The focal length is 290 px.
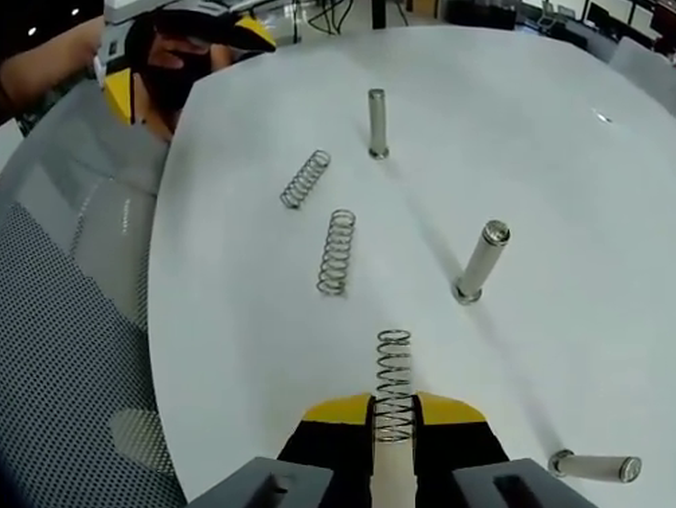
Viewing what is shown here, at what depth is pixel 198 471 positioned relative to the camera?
0.111 metres

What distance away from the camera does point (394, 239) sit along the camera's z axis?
173 mm

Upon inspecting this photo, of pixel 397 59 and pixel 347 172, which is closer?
pixel 347 172

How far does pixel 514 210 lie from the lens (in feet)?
0.566

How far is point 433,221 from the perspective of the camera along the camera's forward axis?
0.177m

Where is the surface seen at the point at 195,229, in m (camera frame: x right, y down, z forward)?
(-0.115, -0.021, 0.208)

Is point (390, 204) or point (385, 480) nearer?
point (385, 480)

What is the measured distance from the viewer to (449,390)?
120 mm

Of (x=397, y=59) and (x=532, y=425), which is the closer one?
(x=532, y=425)

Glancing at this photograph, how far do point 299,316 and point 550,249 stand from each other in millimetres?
166

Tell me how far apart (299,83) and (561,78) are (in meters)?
0.459

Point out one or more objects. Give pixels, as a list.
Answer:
- grey mesh chair (51,344)

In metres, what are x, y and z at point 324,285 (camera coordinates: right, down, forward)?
(-0.008, 0.018, 0.162)

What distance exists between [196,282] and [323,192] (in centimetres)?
11.0

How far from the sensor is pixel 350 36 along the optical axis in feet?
1.564

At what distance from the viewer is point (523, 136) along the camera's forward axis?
0.725 ft

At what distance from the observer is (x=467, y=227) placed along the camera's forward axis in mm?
170

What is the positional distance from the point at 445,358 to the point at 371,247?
3.07 inches
